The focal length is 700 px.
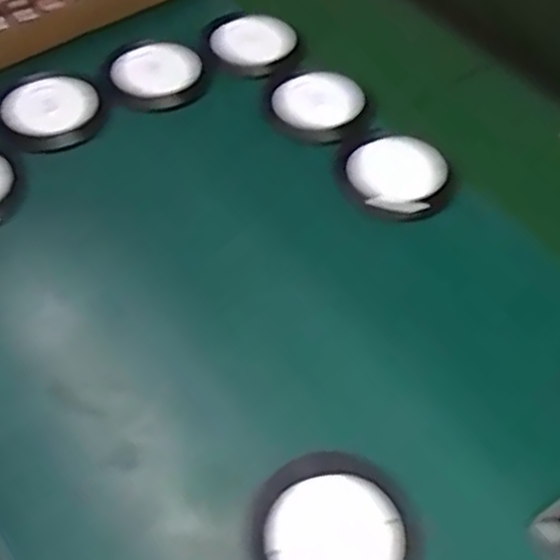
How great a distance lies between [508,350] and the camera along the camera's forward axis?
2.064 feet

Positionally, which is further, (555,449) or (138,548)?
(555,449)

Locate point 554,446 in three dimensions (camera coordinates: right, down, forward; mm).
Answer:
(239, 143, 628)

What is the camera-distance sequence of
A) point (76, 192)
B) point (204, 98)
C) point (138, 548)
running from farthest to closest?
point (204, 98), point (76, 192), point (138, 548)

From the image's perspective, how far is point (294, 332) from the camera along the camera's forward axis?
1.959 ft

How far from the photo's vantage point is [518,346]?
0.63 meters

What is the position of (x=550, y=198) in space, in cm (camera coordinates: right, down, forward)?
(23.1, -7.1, 59.7)

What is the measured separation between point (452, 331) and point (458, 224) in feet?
0.32

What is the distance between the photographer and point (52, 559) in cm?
41.0

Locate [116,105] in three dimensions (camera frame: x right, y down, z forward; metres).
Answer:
(-0.150, -0.160, 0.628)

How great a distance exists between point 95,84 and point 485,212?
0.37m

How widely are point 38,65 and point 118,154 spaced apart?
0.470 ft

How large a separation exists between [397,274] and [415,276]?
1.6 centimetres

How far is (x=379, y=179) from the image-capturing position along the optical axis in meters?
0.58

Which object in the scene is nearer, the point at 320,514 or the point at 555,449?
the point at 320,514

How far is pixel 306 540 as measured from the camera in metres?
0.42

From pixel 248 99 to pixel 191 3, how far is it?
0.17 meters

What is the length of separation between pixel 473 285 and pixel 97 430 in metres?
0.34

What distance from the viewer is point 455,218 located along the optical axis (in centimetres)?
59.6

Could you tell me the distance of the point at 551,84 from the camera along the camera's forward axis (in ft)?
4.81

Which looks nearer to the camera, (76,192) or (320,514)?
(320,514)

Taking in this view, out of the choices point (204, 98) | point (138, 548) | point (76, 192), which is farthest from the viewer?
point (204, 98)

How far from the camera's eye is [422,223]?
0.60m
